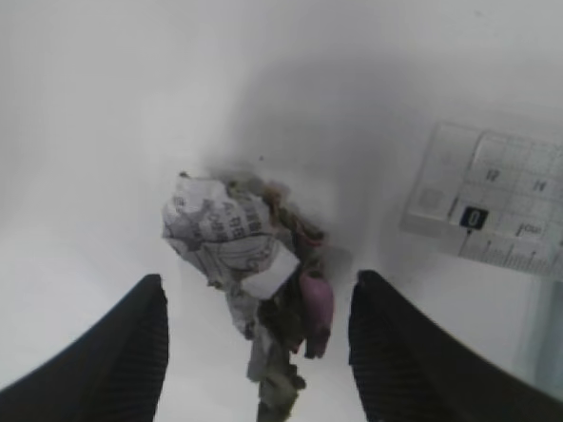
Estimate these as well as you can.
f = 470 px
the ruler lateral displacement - Right 5.1 centimetres
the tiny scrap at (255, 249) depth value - 11.9 centimetres
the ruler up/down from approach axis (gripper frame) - Up 2.9 centimetres
